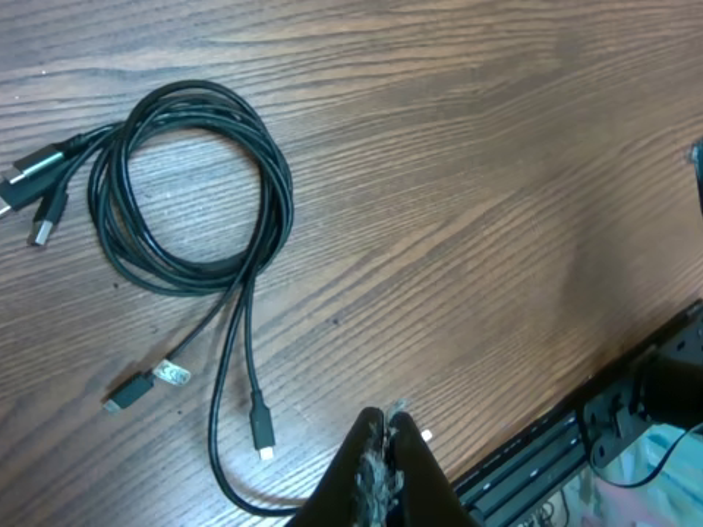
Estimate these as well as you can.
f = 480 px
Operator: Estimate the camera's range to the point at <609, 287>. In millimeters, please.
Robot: 465 millimeters
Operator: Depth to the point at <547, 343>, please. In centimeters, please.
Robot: 43 centimeters
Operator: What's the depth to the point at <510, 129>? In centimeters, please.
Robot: 41 centimeters
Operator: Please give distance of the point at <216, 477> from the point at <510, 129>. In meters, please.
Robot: 0.35 meters
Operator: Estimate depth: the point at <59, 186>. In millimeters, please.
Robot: 265 millimeters
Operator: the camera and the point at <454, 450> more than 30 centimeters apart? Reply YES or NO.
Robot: YES
